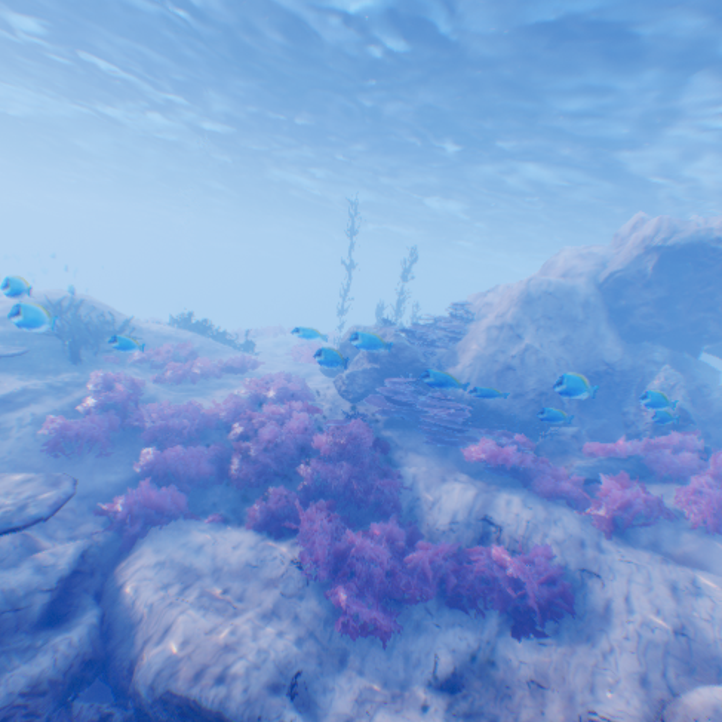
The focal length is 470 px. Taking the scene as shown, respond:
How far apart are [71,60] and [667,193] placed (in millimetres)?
28044

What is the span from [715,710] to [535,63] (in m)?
16.7

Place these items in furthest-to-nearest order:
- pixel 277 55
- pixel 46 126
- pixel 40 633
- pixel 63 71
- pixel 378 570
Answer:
pixel 46 126, pixel 63 71, pixel 277 55, pixel 378 570, pixel 40 633

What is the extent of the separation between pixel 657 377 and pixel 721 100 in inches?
388

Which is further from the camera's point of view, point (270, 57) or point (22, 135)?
point (22, 135)

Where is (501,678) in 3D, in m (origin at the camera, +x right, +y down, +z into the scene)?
(2.13, 4.82, 6.91)

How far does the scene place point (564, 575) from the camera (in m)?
7.95

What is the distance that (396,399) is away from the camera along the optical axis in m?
11.9

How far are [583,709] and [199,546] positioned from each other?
656 centimetres

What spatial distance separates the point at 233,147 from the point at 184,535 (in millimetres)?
26095

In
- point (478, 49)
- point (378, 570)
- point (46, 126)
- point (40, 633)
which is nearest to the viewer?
point (40, 633)

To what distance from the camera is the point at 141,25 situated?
17.2m

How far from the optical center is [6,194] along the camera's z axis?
67.8 meters

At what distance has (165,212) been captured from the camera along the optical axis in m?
59.0

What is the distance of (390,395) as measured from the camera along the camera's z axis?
11822 mm

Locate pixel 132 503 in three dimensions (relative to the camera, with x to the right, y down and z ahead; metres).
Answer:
(-4.42, 2.77, 8.81)

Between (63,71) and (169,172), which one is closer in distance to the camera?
(63,71)

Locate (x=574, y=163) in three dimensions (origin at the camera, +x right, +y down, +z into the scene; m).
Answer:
(9.75, -8.92, 22.97)

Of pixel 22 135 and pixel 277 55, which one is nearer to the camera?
pixel 277 55

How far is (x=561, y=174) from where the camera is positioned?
80.5 ft

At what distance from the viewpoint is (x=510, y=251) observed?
46237 millimetres

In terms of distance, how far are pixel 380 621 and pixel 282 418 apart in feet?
18.8

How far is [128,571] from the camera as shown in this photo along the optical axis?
25.4 ft
